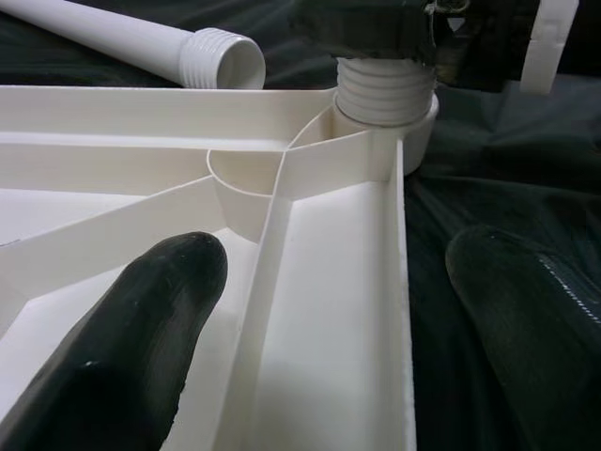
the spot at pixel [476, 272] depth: 84 millimetres.
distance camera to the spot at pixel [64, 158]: 201 millimetres.
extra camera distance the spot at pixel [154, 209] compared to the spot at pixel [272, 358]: 35 millimetres.
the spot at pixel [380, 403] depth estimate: 117 millimetres.
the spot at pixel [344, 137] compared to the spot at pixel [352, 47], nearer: The spot at pixel [352, 47].
